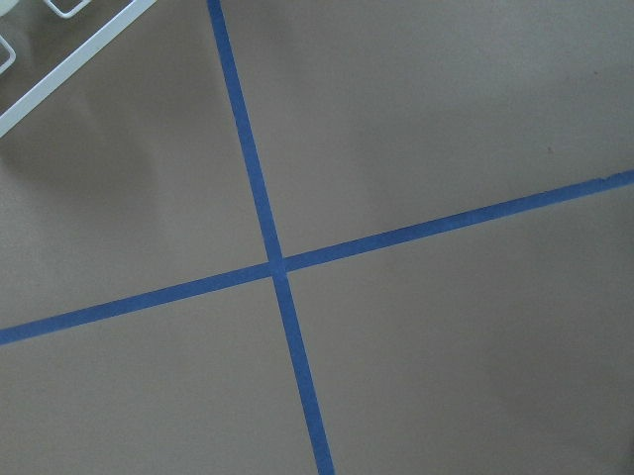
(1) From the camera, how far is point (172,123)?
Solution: 0.329 meters
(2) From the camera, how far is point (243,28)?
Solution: 0.343 meters
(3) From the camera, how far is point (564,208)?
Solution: 0.317 meters
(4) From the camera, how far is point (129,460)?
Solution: 0.290 meters
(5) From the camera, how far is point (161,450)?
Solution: 0.291 meters
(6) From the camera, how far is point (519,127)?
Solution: 0.328 meters
